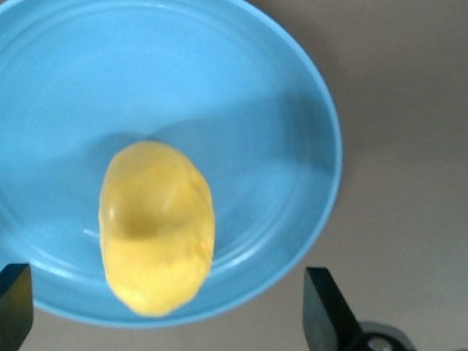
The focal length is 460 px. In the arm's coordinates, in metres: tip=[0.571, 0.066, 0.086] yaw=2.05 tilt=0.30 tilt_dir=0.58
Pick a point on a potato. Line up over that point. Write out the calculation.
Potato: pixel (158, 226)
Where the gripper would land: (173, 213)
Gap right in the picture ≈ -0.007 m
Gap up in the picture ≈ -0.004 m
Picture right, in the arm's axes = (cos(yaw), sin(yaw)) = (cos(2.05), sin(2.05)) = (-0.461, 0.887)
Picture up, in the arm's axes = (-sin(yaw), cos(yaw)) = (-0.887, -0.461)
Move = gap right × picture right + gap up × picture up = -0.007 × (-0.461, 0.887) + (-0.004) × (-0.887, -0.461) = (0.007, -0.004) m
Goal = tip + move = (0.571, 0.066) + (0.007, -0.004) = (0.578, 0.062) m
Distance to move = √(0.007² + (-0.004)²) = 0.008 m
Lined up already (within 0.02 m)? 0.008 < 0.02, so yes
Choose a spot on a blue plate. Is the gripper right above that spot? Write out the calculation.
Blue plate: pixel (56, 106)
Where the gripper would land: (173, 213)
Gap right in the picture ≈ -0.056 m
Gap up in the picture ≈ 0.031 m
Picture right, in the arm's axes = (cos(yaw), sin(yaw)) = (cos(2.05), sin(2.05)) = (-0.461, 0.887)
Picture up, in the arm's axes = (-sin(yaw), cos(yaw)) = (-0.887, -0.461)
Move = gap right × picture right + gap up × picture up = -0.056 × (-0.461, 0.887) + 0.031 × (-0.887, -0.461) = (-0.002, -0.064) m
Goal = tip + move = (0.571, 0.066) + (-0.002, -0.064) = (0.569, 0.002) m
Distance to move = √((-0.002)² + (-0.064)²) = 0.064 m
Lined up (within 0.02 m)? 0.064 ≥ 0.02, so no
